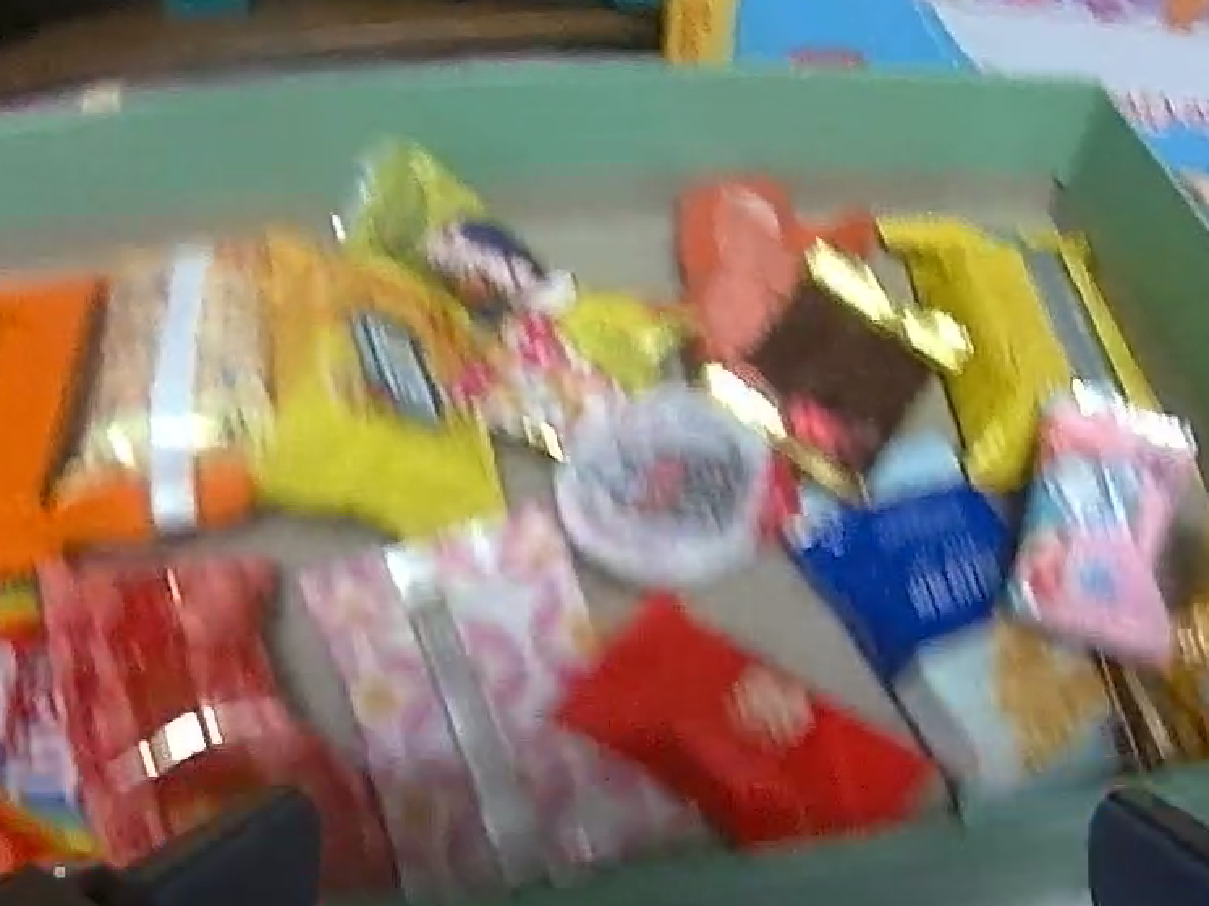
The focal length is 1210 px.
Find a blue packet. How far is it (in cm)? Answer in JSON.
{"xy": [915, 575], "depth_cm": 27.7}
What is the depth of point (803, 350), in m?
0.31
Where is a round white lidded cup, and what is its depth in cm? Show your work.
Pixel: (672, 486)
Edges: (561, 525), (774, 457)
Size in the image = sqrt((774 - 561)^2 + (525 - 457)^2) = 224 px
Physical size ≈ 5.0 cm
Depth = focal length * physical size / size in the image = 1210 * 5.0 / 224 = 27.0 cm
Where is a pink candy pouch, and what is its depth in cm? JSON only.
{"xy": [1109, 534], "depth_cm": 27.2}
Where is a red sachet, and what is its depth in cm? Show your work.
Pixel: (745, 728)
Edges: (704, 819), (790, 674)
Size in the image = sqrt((790 - 704)^2 + (819 - 674)^2) = 169 px
Physical size ≈ 3.5 cm
Depth = focal length * physical size / size in the image = 1210 * 3.5 / 169 = 25.1 cm
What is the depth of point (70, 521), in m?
0.25
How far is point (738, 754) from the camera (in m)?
0.24
